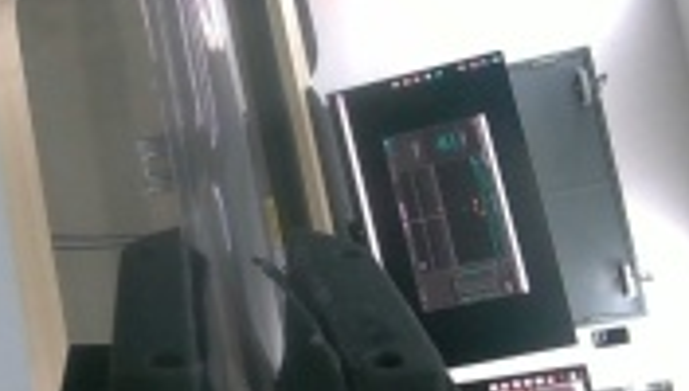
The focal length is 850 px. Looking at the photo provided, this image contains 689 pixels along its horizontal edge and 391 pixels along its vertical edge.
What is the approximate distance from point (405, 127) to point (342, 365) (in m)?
1.746

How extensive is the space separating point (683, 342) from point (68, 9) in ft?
14.015

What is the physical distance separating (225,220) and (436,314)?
66.54 inches

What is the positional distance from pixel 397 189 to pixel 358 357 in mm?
1727

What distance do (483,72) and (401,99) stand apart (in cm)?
16.6

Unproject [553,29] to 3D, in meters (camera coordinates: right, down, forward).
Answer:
(0.921, -0.753, 4.229)

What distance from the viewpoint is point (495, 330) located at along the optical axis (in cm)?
174.6

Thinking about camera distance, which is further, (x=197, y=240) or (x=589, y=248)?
(x=589, y=248)

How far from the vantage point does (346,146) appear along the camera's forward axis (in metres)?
1.823

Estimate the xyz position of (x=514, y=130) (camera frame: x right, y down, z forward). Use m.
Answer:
(0.322, -0.124, 1.797)

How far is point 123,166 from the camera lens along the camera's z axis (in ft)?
0.921

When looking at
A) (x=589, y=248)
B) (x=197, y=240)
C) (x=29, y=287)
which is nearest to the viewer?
(x=197, y=240)

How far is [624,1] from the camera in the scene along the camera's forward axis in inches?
167.42

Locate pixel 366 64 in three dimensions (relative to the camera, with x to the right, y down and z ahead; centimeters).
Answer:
(8.0, -61.7, 419.0)

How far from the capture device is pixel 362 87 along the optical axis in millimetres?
1830

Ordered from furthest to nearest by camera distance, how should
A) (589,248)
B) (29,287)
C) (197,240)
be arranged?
(589,248)
(29,287)
(197,240)

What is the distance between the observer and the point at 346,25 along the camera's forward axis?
4199 mm

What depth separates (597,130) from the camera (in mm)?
4177

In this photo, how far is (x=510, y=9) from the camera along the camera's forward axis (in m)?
4.227

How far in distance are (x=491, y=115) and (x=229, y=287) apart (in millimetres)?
1742

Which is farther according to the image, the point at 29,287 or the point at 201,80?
the point at 29,287

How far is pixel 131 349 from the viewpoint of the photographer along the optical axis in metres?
0.080
